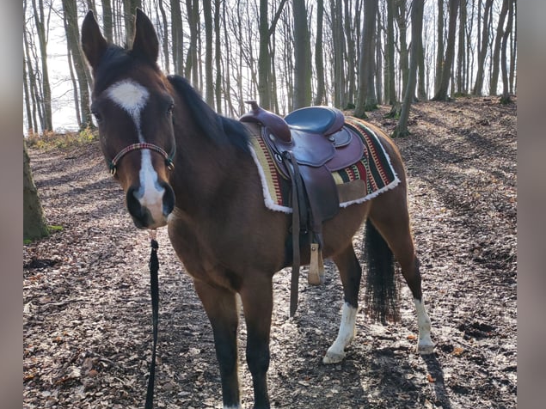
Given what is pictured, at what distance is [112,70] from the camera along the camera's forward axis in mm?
1933

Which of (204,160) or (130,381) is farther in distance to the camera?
(130,381)

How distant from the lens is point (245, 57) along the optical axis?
3077cm

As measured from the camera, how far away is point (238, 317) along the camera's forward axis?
8.83ft

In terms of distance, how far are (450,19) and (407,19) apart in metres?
6.95

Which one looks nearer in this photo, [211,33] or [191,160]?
[191,160]

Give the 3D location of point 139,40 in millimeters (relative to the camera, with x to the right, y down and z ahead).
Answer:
(-695, -851, 2054)

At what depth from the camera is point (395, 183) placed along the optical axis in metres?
3.47

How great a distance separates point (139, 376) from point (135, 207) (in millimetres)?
2072

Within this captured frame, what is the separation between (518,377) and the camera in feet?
1.71

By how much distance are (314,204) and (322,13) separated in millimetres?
17612

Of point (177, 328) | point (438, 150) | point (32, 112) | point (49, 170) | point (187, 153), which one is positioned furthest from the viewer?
point (32, 112)

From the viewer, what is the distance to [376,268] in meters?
3.82

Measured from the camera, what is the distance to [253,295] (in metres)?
2.38

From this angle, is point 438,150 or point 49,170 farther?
point 49,170

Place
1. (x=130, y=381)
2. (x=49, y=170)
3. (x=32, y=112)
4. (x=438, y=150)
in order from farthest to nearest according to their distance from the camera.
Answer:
(x=32, y=112)
(x=49, y=170)
(x=438, y=150)
(x=130, y=381)

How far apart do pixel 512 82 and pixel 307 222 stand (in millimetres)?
23052

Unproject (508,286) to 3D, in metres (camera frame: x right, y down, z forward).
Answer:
(2.63, 0.92, 4.33)

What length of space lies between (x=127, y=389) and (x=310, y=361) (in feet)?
5.08

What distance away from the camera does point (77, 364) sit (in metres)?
3.18

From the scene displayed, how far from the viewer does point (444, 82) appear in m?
17.8

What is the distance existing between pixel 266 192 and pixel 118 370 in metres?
2.03

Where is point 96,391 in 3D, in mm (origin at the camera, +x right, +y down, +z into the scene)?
(-1350, 1433, 2908)
